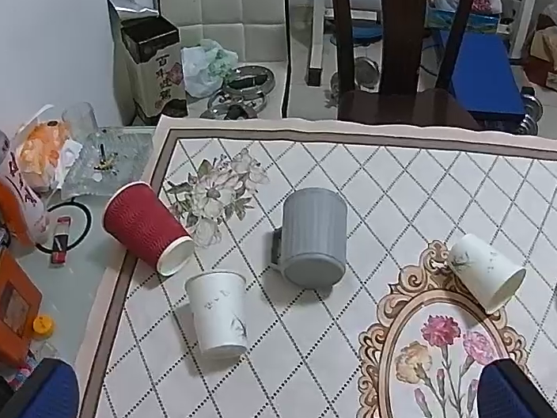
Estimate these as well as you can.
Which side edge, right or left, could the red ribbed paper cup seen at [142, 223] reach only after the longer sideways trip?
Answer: Right
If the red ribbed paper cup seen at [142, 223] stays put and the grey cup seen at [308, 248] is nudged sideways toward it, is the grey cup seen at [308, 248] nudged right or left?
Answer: Left
